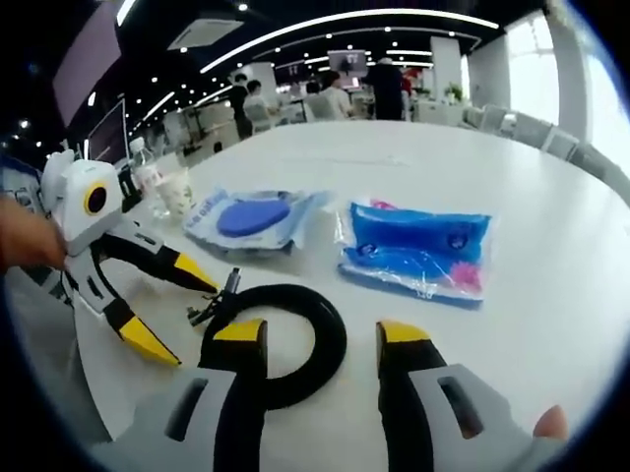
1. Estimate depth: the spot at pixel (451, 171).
Somewhere near 319 millimetres.
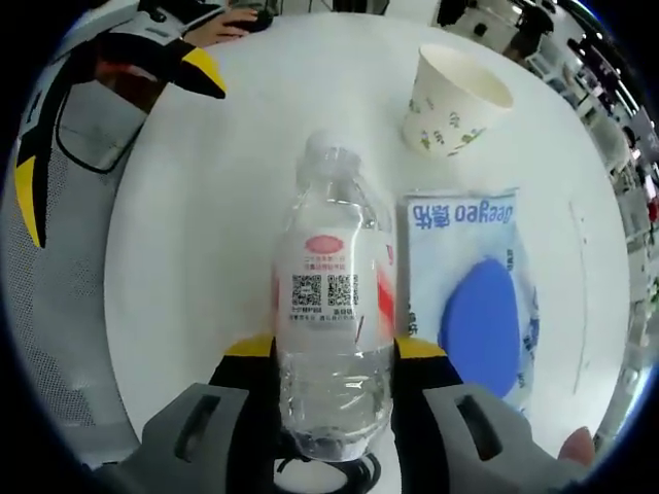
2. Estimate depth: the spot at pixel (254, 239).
Somewhere near 137 millimetres.
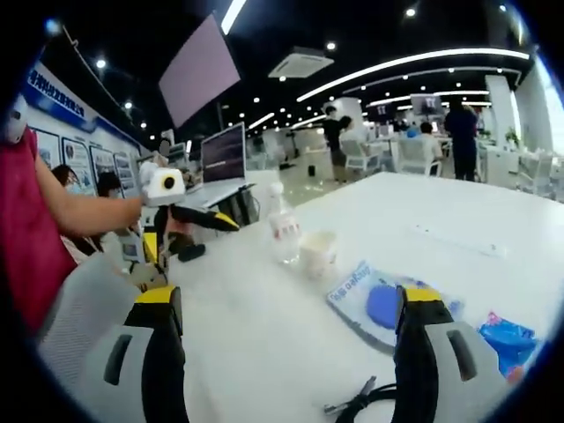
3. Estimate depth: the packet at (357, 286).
Somewhere near 277 millimetres.
